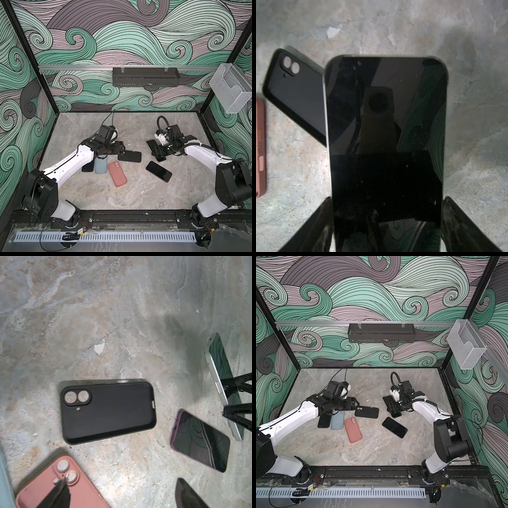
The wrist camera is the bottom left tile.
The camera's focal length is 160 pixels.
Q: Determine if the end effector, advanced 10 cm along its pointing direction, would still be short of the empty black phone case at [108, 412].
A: Yes.
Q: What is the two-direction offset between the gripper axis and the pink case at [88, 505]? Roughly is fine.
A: Left by 4 cm, down by 14 cm.
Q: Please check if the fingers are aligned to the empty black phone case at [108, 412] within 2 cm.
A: No.
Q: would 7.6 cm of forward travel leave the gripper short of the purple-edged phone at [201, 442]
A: Yes.
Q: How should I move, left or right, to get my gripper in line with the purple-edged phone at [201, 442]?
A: Right.
